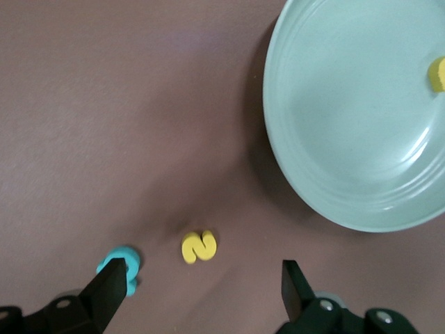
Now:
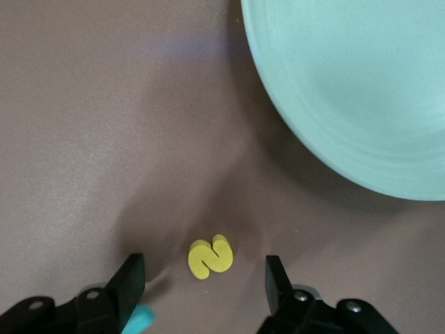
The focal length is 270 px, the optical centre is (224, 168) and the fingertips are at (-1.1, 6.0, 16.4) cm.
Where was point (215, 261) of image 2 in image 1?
[202, 250]
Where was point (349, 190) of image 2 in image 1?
[308, 214]
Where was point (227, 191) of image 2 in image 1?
[218, 195]
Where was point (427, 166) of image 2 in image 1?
[363, 206]
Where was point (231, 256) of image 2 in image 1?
[215, 248]
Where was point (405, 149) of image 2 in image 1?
[351, 191]
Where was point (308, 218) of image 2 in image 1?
[275, 229]
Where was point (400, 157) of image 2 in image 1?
[347, 197]
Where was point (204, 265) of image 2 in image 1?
[193, 252]
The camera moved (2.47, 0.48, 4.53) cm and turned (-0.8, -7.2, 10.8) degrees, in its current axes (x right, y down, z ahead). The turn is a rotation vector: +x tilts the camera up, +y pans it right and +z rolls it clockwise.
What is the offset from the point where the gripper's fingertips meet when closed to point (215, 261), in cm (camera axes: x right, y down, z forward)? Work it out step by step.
Match in image 1: (202, 250)
Lens distortion: small
With the camera's turn undone = (202, 250) rotated by (0.8, 7.2, -10.8) degrees = (251, 245)
Shift in x = 251 - 215 = 36 px
Pixels from centre = 251 - 224 = 27 px
Depth = (focal length * move right - pixels from centre * move ahead) / shift = (270 * 2.47 - 27 * 4.53) / 36 = (666.9 - 122.31) / 36 = 544.59 / 36 = 15.1 cm
Right of the camera = (x - centre x) * depth / focal length = (215 - 224) * 15.1 / 270 = -0.5 cm
Down from the camera = (y - centre y) * depth / focal length = (261 - 168) * 15.1 / 270 = 5.2 cm
Offset = (right, down, depth) - fingertips = (-0.5, 5.2, 15.1) - (-1.1, 6.0, 16.4) = (0.6, -0.8, -1.3) cm
Between the fingers? yes
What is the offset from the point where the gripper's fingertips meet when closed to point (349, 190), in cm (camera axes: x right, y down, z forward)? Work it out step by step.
Match in image 1: (308, 214)
Lens distortion: small
With the camera's turn undone = (308, 214) rotated by (0.8, 7.2, -10.8) degrees = (354, 192)
Shift in x = 354 - 349 = 5 px, too small to triangulate
Depth by eye: about 15.6 cm
Right of the camera = (x - centre x) * depth / focal length = (349 - 224) * 15.6 / 270 = 7.2 cm
Down from the camera = (y - centre y) * depth / focal length = (190 - 168) * 15.6 / 270 = 1.3 cm
Offset = (right, down, depth) - fingertips = (7.2, 1.3, 15.6) - (-1.1, 6.0, 16.4) = (8.3, -4.7, -0.8) cm
Between the fingers? no
